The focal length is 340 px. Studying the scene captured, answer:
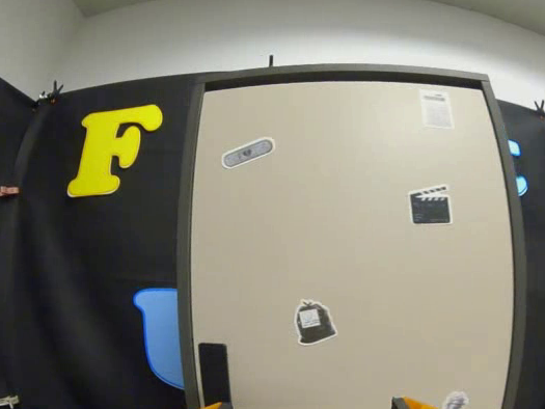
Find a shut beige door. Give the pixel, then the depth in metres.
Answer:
[357,268], 0.305 metres

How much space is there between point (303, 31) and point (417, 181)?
94.5 centimetres

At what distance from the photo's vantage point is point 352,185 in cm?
32.7

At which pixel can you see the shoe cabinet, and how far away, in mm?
(352, 309), 295 mm

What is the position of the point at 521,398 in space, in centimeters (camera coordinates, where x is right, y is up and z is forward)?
(65.2, -55.9, 57.0)

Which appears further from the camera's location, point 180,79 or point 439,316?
point 180,79

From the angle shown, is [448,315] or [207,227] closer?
[448,315]

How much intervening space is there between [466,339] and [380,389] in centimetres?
10.4

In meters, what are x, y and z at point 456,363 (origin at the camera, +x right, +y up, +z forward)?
(0.178, -0.174, 0.261)

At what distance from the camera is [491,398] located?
0.241m

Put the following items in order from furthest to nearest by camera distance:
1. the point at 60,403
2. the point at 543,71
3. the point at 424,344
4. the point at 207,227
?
the point at 543,71 > the point at 60,403 > the point at 207,227 > the point at 424,344

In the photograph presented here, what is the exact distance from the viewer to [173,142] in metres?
0.898

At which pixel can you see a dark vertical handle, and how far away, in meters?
[214,374], 0.296 meters

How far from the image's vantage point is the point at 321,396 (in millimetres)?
278

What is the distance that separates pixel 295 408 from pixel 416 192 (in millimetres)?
278

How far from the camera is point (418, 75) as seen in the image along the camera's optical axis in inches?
13.65

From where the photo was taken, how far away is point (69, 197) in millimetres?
866

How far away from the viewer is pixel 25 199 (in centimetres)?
85.1

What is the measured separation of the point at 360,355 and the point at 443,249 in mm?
143

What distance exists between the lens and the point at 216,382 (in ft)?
0.962
